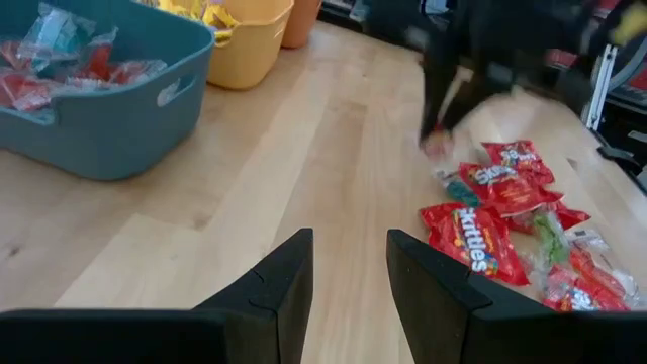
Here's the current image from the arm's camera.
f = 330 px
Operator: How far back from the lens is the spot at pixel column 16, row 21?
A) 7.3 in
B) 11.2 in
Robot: B
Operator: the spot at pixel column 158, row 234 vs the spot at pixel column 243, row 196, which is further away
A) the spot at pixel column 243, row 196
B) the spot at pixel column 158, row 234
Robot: A
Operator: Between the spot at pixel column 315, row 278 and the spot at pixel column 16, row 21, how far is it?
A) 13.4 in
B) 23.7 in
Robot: A
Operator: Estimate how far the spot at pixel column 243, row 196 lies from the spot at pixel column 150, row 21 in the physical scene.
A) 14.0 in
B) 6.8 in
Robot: B
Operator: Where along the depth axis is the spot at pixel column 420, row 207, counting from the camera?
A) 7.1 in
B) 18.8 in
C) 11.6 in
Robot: C
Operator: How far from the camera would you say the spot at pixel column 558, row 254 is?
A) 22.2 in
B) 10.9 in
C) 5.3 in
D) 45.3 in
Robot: B
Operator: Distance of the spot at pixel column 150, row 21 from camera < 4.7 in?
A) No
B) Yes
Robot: A
